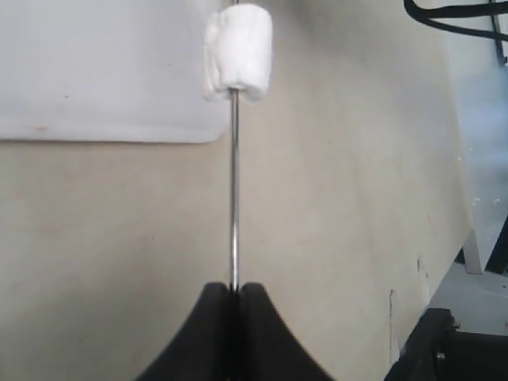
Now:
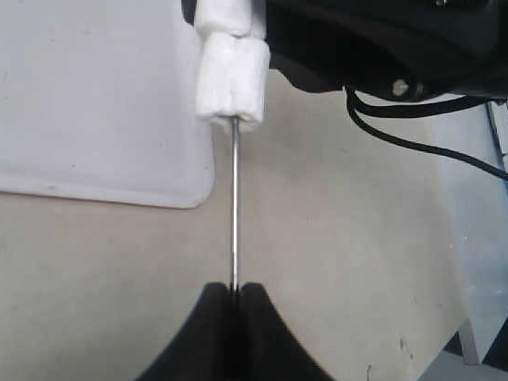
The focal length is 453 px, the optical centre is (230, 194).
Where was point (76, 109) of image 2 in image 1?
[59, 20]
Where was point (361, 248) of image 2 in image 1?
[380, 169]
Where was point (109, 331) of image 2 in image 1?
[132, 296]
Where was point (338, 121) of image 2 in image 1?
[355, 25]
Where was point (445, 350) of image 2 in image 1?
[453, 263]
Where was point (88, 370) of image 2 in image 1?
[112, 344]
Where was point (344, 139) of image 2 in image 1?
[361, 47]
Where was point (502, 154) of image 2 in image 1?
[505, 58]
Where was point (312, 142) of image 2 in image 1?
[330, 52]
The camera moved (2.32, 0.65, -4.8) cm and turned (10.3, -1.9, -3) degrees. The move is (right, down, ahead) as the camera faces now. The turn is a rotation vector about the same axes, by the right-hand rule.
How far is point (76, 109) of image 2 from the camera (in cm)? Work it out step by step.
Same point in image 1: (59, 20)
Lens distortion: small
With the camera's turn undone = (59, 20) rotated by (-10.3, 1.9, 3) degrees = (91, 102)
Shift in x = 91 - 76 = 15 px
Pixels from centre = 91 - 230 = -139 px
Depth = (focal length * move right - pixels from centre * move ahead) / shift = (453 * 2.32 - (-139) * (-4.8)) / 15 = (1050.96 - 667.2) / 15 = 383.76 / 15 = 25.6 cm
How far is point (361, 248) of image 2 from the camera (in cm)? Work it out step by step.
Same point in image 1: (380, 169)
Lens distortion: small
With the camera's turn undone = (380, 169) rotated by (-10.3, 1.9, 3) degrees = (397, 259)
Shift in x = 397 - 361 = 36 px
Pixels from centre = 397 - 230 = 167 px
Depth = (focal length * move right - pixels from centre * move ahead) / shift = (453 * 2.32 - 167 * (-4.8)) / 36 = (1050.96 - (-801.6)) / 36 = 1852.56 / 36 = 51.5 cm
